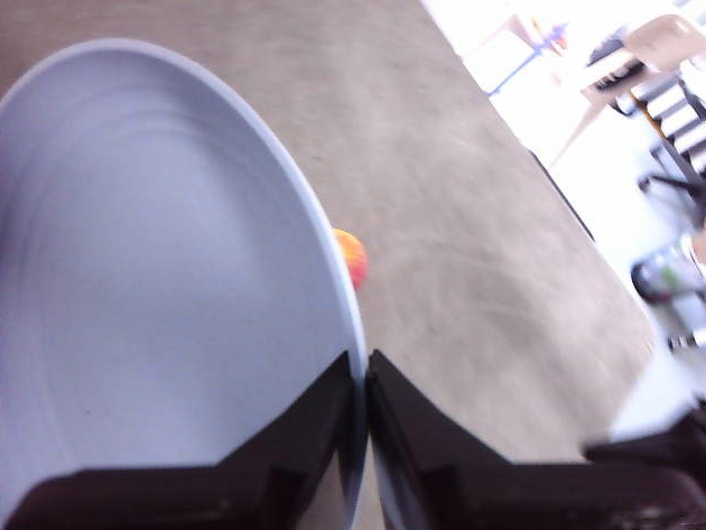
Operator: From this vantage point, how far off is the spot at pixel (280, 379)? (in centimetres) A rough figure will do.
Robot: ~16 cm
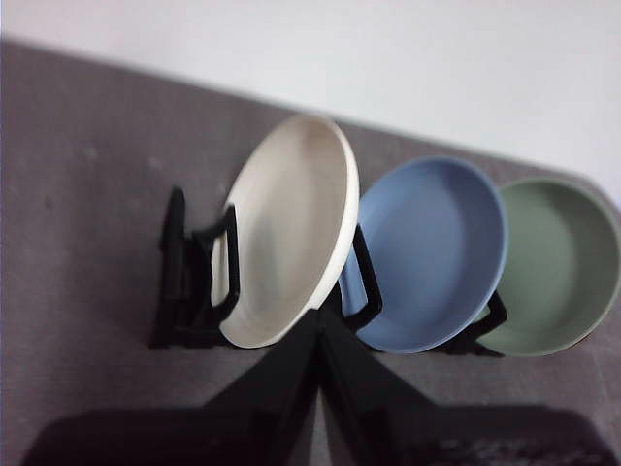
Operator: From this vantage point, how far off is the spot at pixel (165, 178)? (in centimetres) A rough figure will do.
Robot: ~52 cm
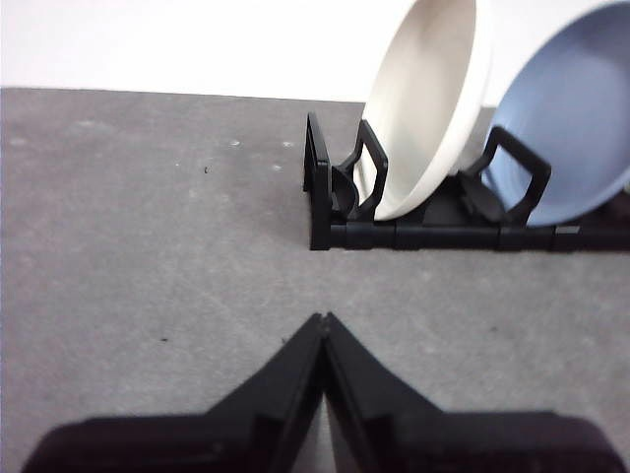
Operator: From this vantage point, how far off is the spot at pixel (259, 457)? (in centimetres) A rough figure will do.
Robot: ~6 cm
